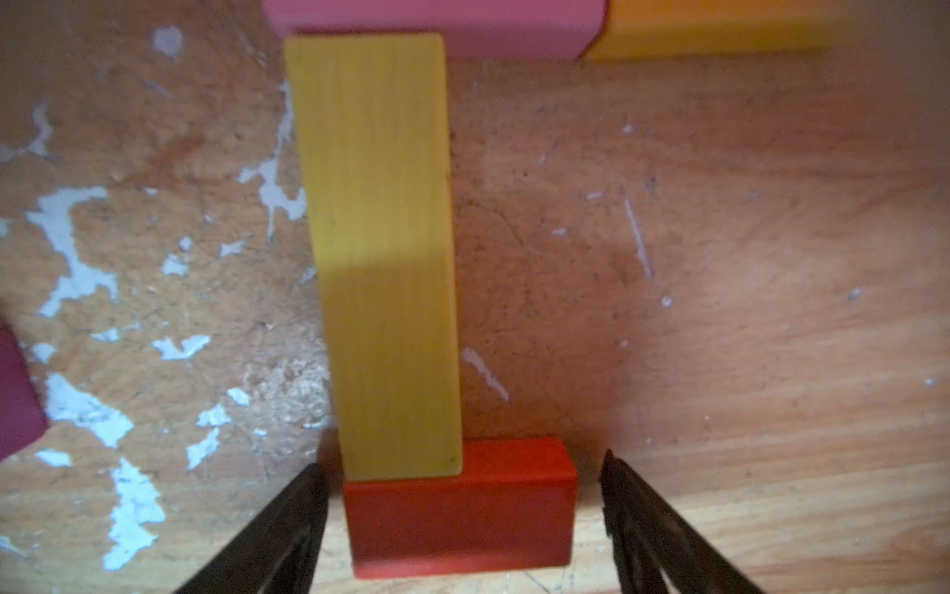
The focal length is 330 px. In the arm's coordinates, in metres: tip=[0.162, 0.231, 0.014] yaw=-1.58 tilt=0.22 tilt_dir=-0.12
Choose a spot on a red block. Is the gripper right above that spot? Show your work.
Red block: at (457, 510)
Going straight down, the gripper lands at: (468, 482)
Offset right in the picture: about -0.003 m
Offset up in the picture: about 0.001 m
Picture right, in the arm's axes = (cos(yaw), sin(yaw)) = (cos(-1.58), sin(-1.58)) = (-0.009, -1.000)
Picture up, in the arm's axes = (-sin(yaw), cos(yaw)) = (1.000, -0.009)
Move = offset right * picture right + offset up * picture up = -0.003 * (-0.009, -1.000) + 0.001 * (1.000, -0.009) = (0.001, 0.003) m
Goal = tip + move = (0.162, 0.231) + (0.001, 0.003) = (0.163, 0.234) m
Length of the move = sqrt(0.001^2 + 0.003^2) = 0.003 m
Lined up (within 0.02 m)? 0.003 < 0.02, so yes
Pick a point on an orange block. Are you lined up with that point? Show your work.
Orange block: at (709, 25)
Going straight down, the gripper lands at: (468, 482)
Offset right in the picture: about 0.045 m
Offset up in the picture: about 0.102 m
Picture right, in the arm's axes = (cos(yaw), sin(yaw)) = (cos(-1.58), sin(-1.58)) = (-0.009, -1.000)
Picture up, in the arm's axes = (-sin(yaw), cos(yaw)) = (1.000, -0.009)
Move = offset right * picture right + offset up * picture up = 0.045 * (-0.009, -1.000) + 0.102 * (1.000, -0.009) = (0.102, -0.046) m
Goal = tip + move = (0.162, 0.231) + (0.102, -0.046) = (0.264, 0.185) m
Length of the move = sqrt(0.102^2 + (-0.046)^2) = 0.112 m
Lined up (within 0.02 m)? 0.112 >= 0.02, so no
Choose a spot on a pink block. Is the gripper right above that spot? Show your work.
Pink block: at (437, 20)
Going straight down, the gripper lands at: (468, 482)
Offset right in the picture: about -0.007 m
Offset up in the picture: about 0.101 m
Picture right, in the arm's axes = (cos(yaw), sin(yaw)) = (cos(-1.58), sin(-1.58)) = (-0.009, -1.000)
Picture up, in the arm's axes = (-sin(yaw), cos(yaw)) = (1.000, -0.009)
Move = offset right * picture right + offset up * picture up = -0.007 * (-0.009, -1.000) + 0.101 * (1.000, -0.009) = (0.101, 0.006) m
Goal = tip + move = (0.162, 0.231) + (0.101, 0.006) = (0.263, 0.237) m
Length of the move = sqrt(0.101^2 + 0.006^2) = 0.101 m
Lined up (within 0.02 m)? 0.101 >= 0.02, so no
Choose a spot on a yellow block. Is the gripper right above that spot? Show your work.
Yellow block: at (380, 257)
Going straight down, the gripper lands at: (468, 482)
Offset right in the picture: about -0.020 m
Offset up in the picture: about 0.061 m
Picture right, in the arm's axes = (cos(yaw), sin(yaw)) = (cos(-1.58), sin(-1.58)) = (-0.009, -1.000)
Picture up, in the arm's axes = (-sin(yaw), cos(yaw)) = (1.000, -0.009)
Move = offset right * picture right + offset up * picture up = -0.020 * (-0.009, -1.000) + 0.061 * (1.000, -0.009) = (0.061, 0.019) m
Goal = tip + move = (0.162, 0.231) + (0.061, 0.019) = (0.223, 0.250) m
Length of the move = sqrt(0.061^2 + 0.019^2) = 0.064 m
Lined up (within 0.02 m)? 0.064 >= 0.02, so no
